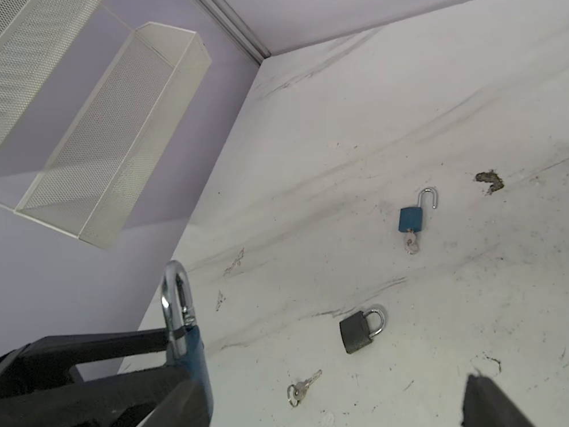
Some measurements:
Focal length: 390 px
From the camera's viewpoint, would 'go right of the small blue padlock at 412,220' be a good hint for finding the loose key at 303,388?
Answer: no
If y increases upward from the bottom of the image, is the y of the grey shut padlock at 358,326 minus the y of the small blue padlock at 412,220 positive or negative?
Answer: negative
